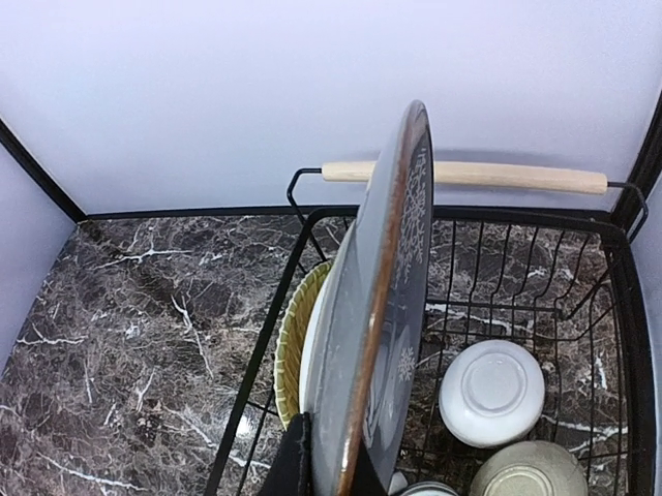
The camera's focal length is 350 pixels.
Point (x=296, y=124) has a depth from the camera of 458 mm.
Of point (x=144, y=293) and point (x=593, y=187), the lower depth value goes to point (x=593, y=187).
Measured from the camera, the farther of point (x=581, y=26) and point (x=505, y=313) is point (x=505, y=313).
Comparing how far point (x=302, y=82) and point (x=191, y=286) are from the camera, the nearer is point (x=302, y=82).
The direct distance between point (x=191, y=286) and point (x=144, y=293) works out to 104 mm.
